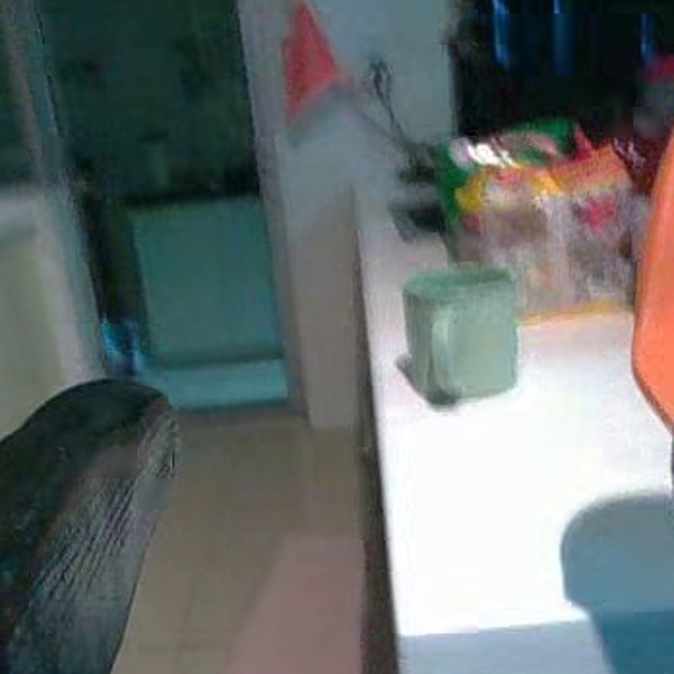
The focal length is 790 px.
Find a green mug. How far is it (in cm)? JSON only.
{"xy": [465, 332], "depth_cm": 51.1}
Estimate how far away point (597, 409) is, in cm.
50.5
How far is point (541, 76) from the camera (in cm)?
80.8
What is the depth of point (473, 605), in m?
0.322
